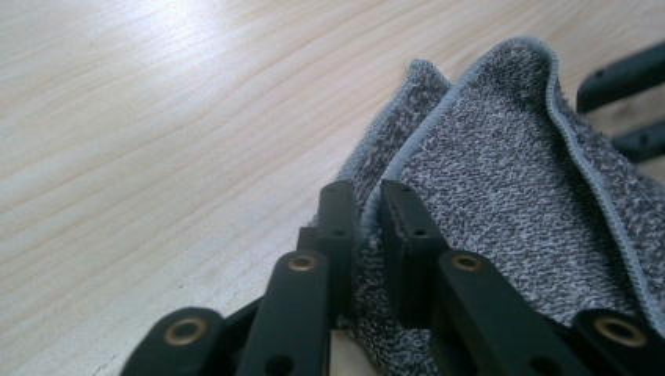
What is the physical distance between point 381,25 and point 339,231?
5.99 inches

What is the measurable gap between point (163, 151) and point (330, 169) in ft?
0.218

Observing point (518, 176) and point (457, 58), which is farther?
point (457, 58)

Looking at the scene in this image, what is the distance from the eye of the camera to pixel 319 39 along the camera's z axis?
0.177m

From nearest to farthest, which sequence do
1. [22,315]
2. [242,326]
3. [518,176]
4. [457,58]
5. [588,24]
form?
1. [242,326]
2. [22,315]
3. [518,176]
4. [457,58]
5. [588,24]

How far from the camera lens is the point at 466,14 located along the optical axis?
0.677 feet

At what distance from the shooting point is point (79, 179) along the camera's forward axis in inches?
4.88

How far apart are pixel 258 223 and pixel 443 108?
96 mm

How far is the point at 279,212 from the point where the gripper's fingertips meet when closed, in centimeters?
3.4

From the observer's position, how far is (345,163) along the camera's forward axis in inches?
5.56

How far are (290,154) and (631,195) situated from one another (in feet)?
0.410

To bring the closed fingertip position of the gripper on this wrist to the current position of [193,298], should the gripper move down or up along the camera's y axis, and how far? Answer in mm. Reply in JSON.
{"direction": "down", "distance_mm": 29}

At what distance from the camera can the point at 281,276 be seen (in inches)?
2.58

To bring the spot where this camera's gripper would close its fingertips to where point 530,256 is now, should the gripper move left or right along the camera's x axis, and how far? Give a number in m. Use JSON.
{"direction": "right", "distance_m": 0.057}

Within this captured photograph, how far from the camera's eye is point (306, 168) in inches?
5.51

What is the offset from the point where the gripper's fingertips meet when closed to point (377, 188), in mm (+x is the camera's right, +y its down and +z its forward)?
(5, -7, -2)

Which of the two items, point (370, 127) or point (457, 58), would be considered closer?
point (370, 127)

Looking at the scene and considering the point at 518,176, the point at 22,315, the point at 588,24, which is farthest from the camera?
the point at 588,24

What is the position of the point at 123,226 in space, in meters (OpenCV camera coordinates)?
(-0.073, 0.013, 0.118)

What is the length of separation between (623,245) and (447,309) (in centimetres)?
8.2

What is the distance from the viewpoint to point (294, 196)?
0.133 meters

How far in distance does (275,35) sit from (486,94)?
0.355 ft

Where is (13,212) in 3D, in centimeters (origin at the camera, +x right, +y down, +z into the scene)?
(-10.9, 0.8, 11.5)

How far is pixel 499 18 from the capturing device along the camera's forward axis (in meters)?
0.210

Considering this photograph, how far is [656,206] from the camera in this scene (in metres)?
0.116

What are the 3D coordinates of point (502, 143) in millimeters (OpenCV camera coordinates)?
(72, -19, 143)

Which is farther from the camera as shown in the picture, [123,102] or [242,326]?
[123,102]
